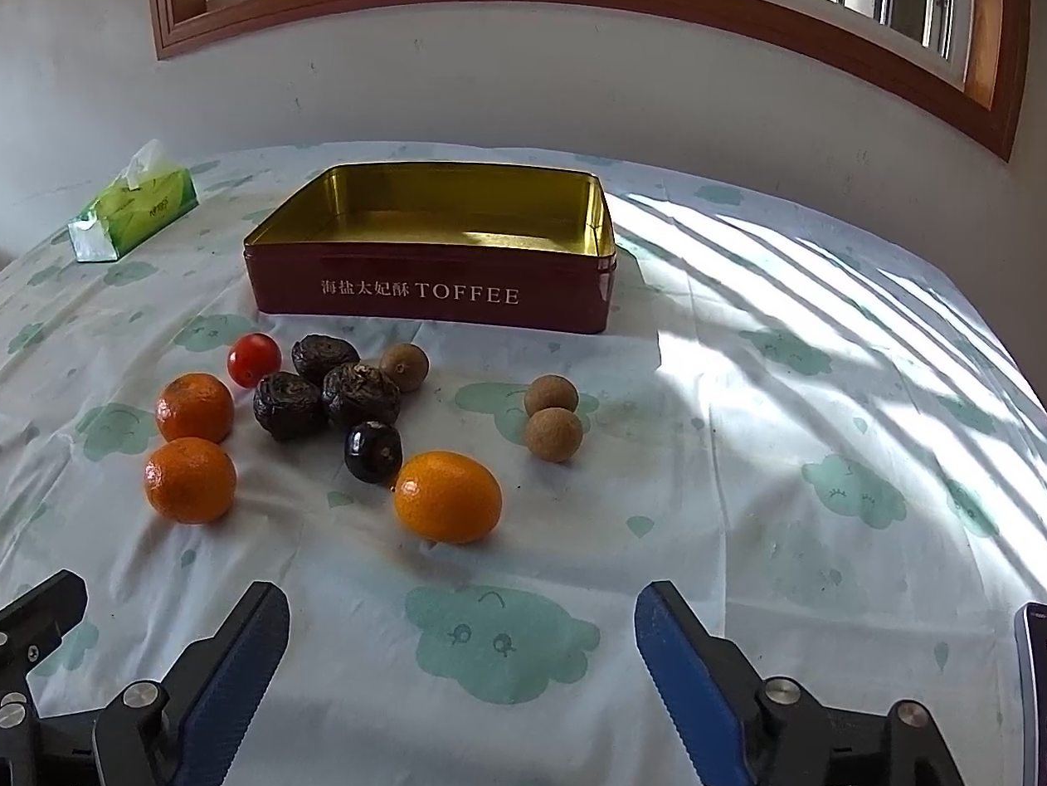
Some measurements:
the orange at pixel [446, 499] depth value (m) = 0.184
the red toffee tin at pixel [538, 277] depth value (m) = 0.276
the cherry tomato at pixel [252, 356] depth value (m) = 0.252
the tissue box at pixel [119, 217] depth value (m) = 0.394
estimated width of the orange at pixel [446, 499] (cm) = 4.0
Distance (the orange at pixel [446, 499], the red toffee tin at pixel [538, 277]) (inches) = 6.1
